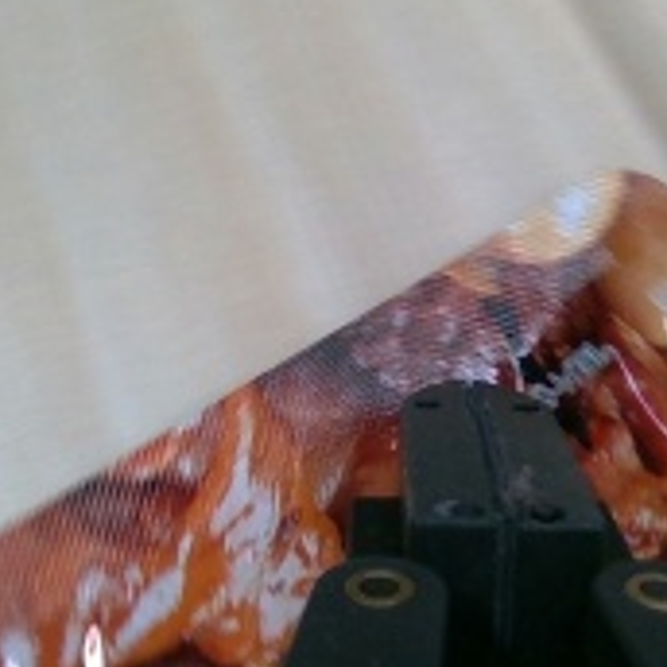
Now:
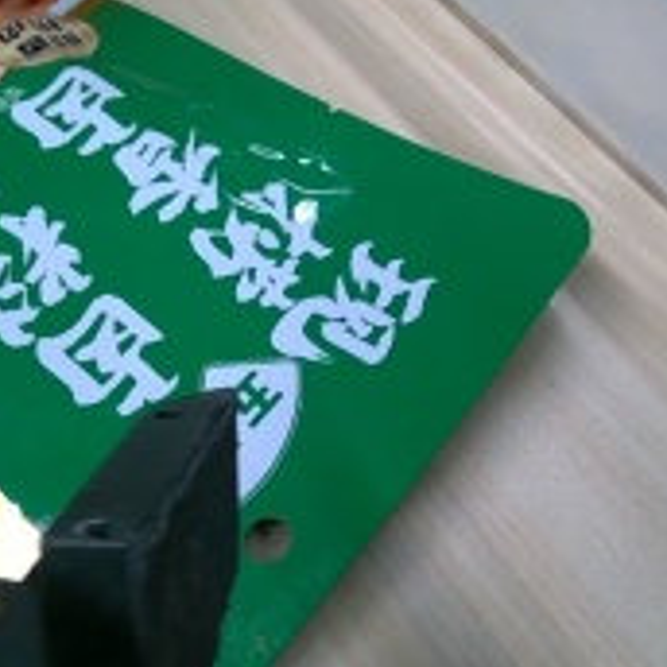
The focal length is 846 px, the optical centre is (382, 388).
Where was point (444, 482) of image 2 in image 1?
hidden
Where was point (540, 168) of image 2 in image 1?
out of view
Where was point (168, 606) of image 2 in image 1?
on the gripper
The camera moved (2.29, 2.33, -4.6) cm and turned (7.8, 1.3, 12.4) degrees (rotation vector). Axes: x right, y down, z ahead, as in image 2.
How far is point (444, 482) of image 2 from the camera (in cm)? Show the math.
In image 1: hidden, so can't triangulate
Depth by eye ≈ 15.0 cm
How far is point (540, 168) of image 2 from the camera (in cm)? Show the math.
In image 1: out of view, so can't triangulate
Depth by eye ≈ 18.4 cm
